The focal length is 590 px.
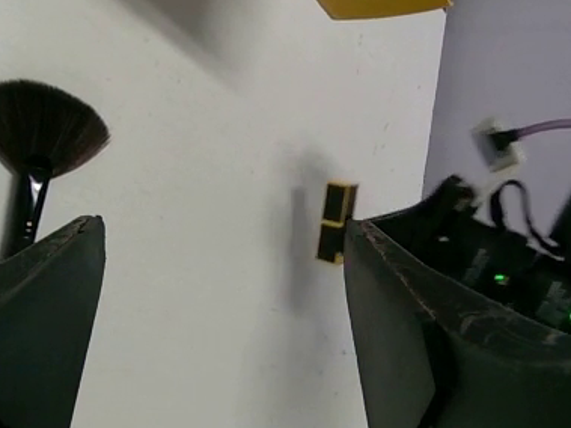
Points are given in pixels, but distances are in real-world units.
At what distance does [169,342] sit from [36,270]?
13.22 inches

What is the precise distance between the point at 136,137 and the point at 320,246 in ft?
0.847

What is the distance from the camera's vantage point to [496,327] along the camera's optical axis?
0.084 metres

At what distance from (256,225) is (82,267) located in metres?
0.380

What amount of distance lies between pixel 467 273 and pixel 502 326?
1.318 feet

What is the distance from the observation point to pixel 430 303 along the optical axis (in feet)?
0.306

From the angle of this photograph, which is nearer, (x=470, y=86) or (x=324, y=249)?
(x=324, y=249)

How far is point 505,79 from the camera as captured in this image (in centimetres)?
91.3

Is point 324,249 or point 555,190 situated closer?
point 324,249

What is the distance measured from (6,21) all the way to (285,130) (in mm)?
286

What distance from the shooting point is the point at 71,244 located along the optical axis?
12.1cm

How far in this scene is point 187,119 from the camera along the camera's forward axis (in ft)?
1.376

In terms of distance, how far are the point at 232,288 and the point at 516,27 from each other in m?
0.687

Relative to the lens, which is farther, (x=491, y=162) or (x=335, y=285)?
(x=335, y=285)

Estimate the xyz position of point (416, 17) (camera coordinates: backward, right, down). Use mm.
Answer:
(-807, 180, -270)

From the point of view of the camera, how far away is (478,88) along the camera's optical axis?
0.929 meters

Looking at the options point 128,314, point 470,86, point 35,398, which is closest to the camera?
point 35,398

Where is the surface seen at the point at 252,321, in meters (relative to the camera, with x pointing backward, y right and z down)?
(-0.518, -0.029, 0.092)

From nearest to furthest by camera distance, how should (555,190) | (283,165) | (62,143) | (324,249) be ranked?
(62,143)
(283,165)
(324,249)
(555,190)

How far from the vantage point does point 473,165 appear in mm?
905

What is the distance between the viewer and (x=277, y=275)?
0.547m

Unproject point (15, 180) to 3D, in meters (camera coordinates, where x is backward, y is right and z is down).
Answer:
(-0.305, -0.144, -0.018)

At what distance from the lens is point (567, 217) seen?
0.460 metres
